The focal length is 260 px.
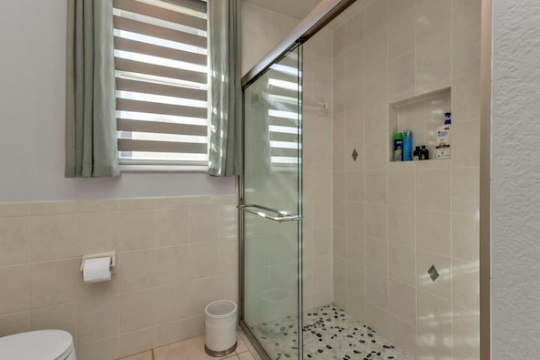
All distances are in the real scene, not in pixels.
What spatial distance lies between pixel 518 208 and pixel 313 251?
6.10ft

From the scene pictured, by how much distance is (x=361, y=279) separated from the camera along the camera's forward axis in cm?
198

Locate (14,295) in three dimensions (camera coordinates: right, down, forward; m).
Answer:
(-1.28, 0.58, 1.30)

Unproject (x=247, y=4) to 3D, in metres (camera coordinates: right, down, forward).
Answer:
(-0.17, -1.27, 1.88)

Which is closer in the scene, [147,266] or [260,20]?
[147,266]

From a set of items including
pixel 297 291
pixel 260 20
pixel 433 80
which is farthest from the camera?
pixel 260 20

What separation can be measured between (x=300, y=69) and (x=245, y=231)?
1.08m

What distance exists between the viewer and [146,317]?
1576mm

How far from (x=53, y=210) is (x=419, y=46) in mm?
2266

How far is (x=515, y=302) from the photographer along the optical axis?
1.26 feet

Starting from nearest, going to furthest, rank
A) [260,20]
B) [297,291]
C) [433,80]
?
[297,291], [433,80], [260,20]

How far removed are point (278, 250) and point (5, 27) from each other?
177cm

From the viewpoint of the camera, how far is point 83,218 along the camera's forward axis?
143 centimetres

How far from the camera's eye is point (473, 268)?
1306 millimetres

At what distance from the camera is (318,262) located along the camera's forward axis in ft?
7.16

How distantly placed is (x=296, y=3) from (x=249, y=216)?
1.56 meters

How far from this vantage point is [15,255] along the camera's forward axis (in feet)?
4.26

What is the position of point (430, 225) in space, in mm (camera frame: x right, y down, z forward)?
(934, 266, 1520)

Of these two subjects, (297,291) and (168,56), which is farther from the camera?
(168,56)

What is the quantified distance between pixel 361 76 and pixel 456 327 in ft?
5.55

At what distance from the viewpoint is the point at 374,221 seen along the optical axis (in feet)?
6.14

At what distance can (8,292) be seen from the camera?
1.29 metres
